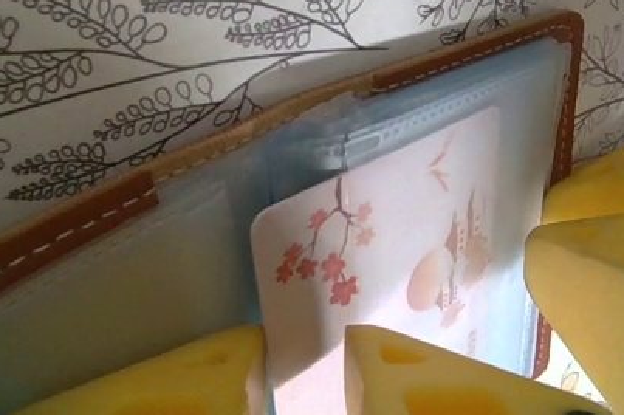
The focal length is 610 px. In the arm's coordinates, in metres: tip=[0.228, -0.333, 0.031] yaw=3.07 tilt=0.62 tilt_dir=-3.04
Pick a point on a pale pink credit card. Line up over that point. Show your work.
Pale pink credit card: at (384, 245)
Spot straight below the gripper: (295, 341)
Gap right in the picture ≈ 0.019 m
Gap up in the picture ≈ 0.010 m
Picture right, in the arm's axes = (cos(yaw), sin(yaw)) = (cos(3.07), sin(3.07)) = (-0.997, 0.072)
Picture up, in the arm's axes = (-sin(yaw), cos(yaw)) = (-0.072, -0.997)
Move = gap right × picture right + gap up × picture up = 0.019 × (-0.997, 0.072) + 0.010 × (-0.072, -0.997) = (-0.020, -0.009) m
Goal = tip + move = (0.228, -0.333) + (-0.020, -0.009) = (0.208, -0.342) m
Length of the move = √((-0.020)² + (-0.009)²) = 0.022 m
Lined up to begin with (within 0.02 m)? 0.022 ≥ 0.02, so no
